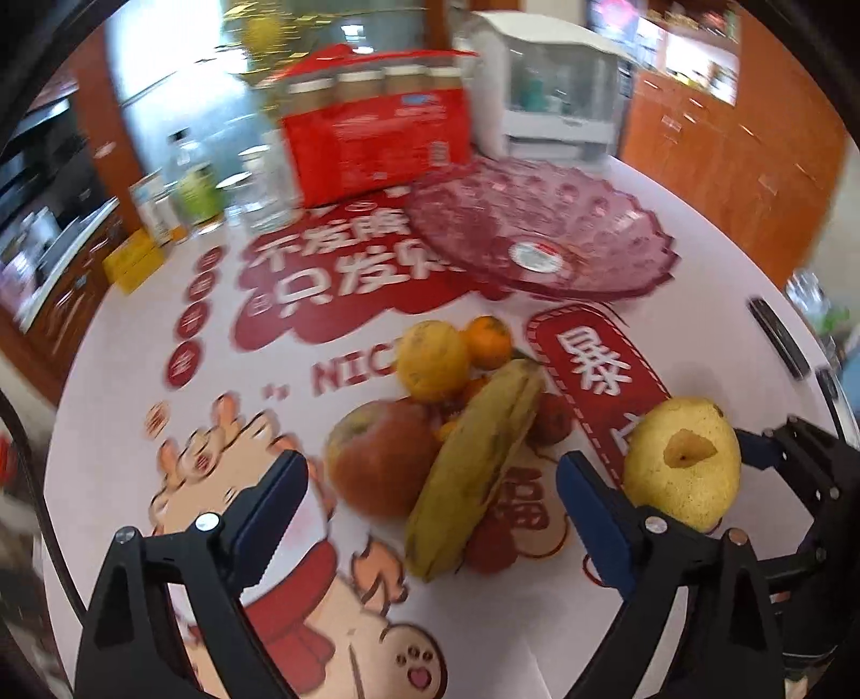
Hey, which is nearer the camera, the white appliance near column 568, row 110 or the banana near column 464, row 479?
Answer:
The banana
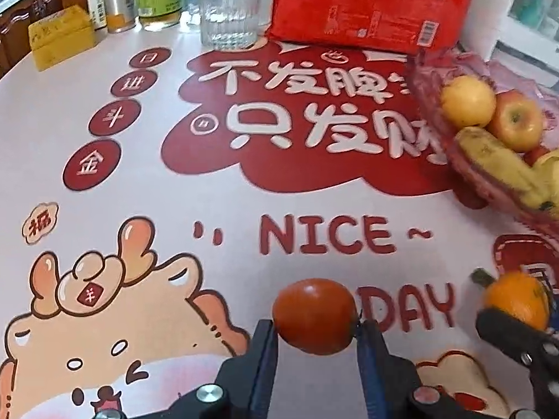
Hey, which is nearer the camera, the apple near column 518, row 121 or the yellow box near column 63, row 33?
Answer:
The apple
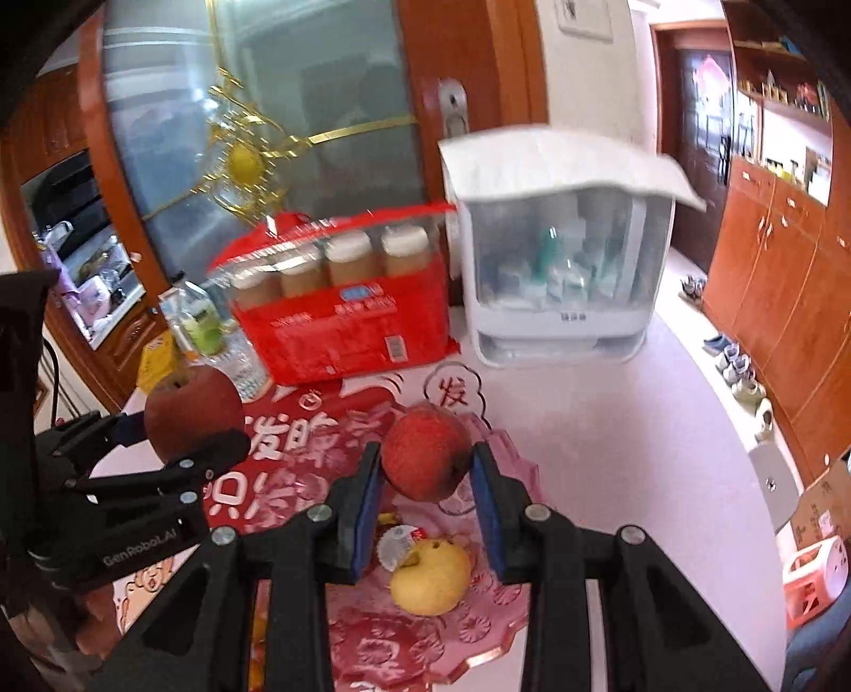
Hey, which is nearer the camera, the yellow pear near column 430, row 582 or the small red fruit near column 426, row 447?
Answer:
The small red fruit
